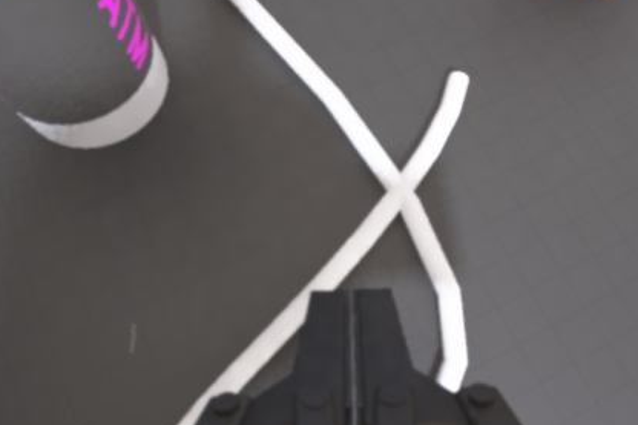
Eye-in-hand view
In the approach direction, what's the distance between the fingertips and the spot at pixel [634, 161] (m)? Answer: 0.050 m
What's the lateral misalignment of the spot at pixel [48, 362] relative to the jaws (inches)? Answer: left: 3.2 in
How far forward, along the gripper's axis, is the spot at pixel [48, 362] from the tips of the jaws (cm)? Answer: 0.8 cm
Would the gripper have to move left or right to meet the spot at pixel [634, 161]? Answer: right
